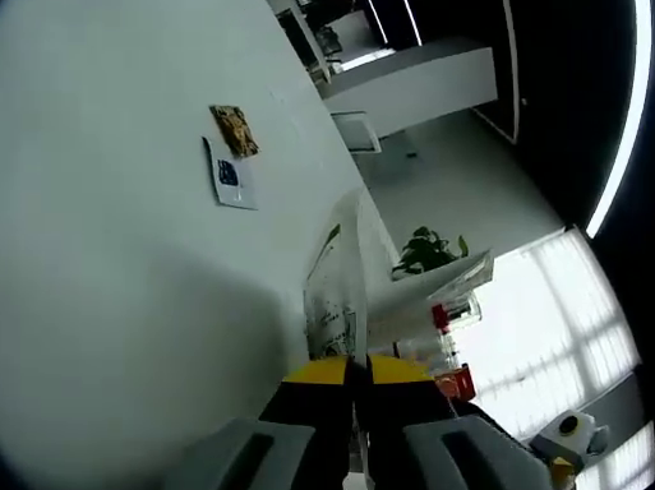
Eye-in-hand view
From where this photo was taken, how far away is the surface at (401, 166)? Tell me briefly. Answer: In camera coordinates, the surface at (401, 166) has a depth of 10.9ft.
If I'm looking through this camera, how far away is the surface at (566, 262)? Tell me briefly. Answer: From the viewpoint of this photo, the surface at (566, 262) is 6.4ft away.
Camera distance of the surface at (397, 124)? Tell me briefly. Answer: The surface at (397, 124) is at a depth of 9.3ft.
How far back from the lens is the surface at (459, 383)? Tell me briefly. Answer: The surface at (459, 383) lies at roughly 3.3ft from the camera.
